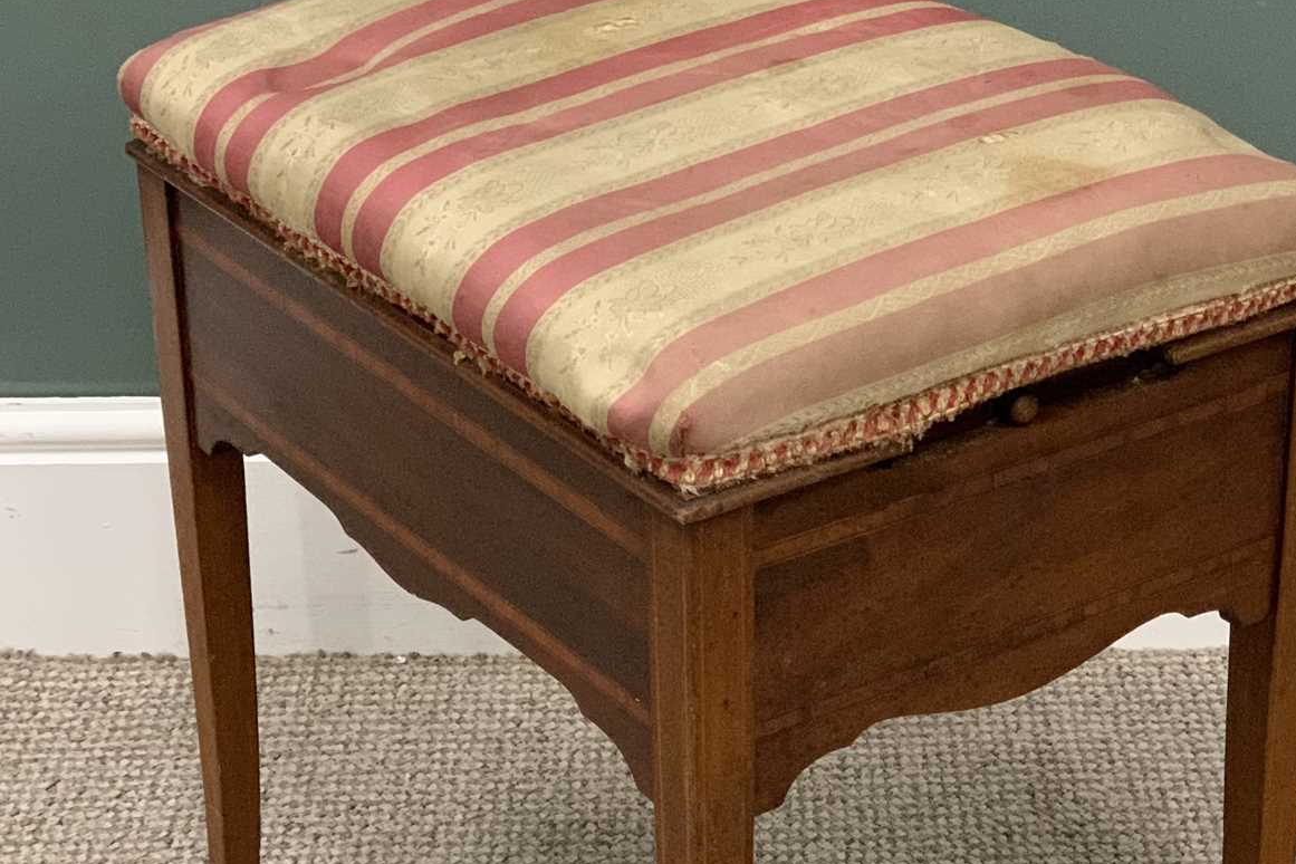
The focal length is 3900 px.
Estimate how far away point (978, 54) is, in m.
1.81
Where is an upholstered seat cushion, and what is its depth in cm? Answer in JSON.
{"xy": [732, 185], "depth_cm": 168.2}
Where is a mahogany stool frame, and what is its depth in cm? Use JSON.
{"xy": [762, 616], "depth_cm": 164.3}
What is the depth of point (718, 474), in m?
1.58
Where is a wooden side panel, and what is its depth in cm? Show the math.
Pixel: (424, 469)
Edge pixels: (183, 258), (645, 664)
Size in the image = sqrt((645 - 183)^2 + (664 - 258)^2) = 615 px
Real size ≈ 28.2 cm
Distance = focal length * real size / size in the image = 3900 * 28.2 / 615 = 178.8 cm
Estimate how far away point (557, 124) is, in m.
1.75
